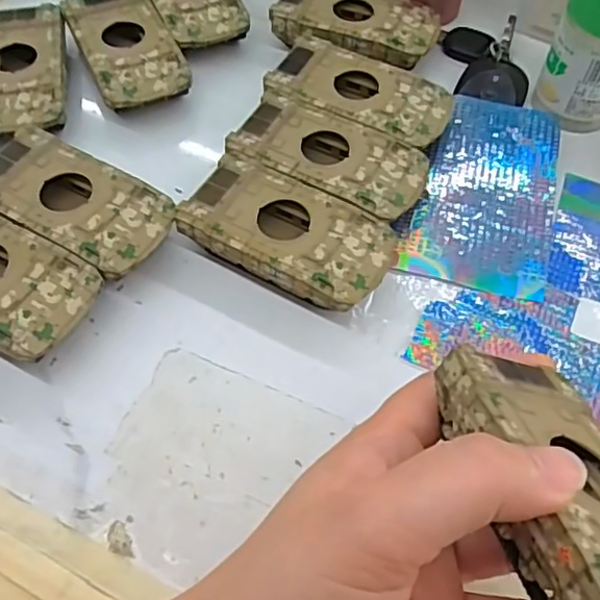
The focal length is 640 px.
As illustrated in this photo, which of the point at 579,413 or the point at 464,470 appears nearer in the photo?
the point at 464,470

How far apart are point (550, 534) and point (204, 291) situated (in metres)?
0.195

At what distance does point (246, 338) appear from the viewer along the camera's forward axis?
29.0 centimetres

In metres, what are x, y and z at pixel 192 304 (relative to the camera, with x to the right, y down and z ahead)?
(-0.051, 0.002, 0.300)

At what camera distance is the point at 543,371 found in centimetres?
21.0

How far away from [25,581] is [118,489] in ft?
0.146

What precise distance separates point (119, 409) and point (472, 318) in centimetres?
16.4

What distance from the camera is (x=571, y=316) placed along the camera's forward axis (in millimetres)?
298

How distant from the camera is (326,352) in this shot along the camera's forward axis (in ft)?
0.942

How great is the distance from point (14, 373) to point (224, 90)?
0.207 metres

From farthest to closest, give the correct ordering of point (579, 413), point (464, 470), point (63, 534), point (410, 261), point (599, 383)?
point (410, 261) → point (599, 383) → point (63, 534) → point (579, 413) → point (464, 470)

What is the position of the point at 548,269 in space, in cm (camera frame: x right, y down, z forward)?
(12.1, -1.5, 31.0)

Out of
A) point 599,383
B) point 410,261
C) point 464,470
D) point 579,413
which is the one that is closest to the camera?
point 464,470

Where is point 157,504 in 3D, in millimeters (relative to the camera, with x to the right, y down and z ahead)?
(-56, 80, 249)

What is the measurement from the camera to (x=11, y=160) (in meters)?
0.311

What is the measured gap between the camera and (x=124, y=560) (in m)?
0.238

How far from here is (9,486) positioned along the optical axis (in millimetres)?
251

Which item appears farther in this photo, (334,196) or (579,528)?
(334,196)

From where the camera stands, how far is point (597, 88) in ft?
1.110

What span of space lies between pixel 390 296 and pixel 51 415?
0.523ft

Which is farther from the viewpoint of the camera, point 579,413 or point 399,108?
point 399,108

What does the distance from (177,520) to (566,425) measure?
14.7 cm

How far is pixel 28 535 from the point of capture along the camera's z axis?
0.786 feet
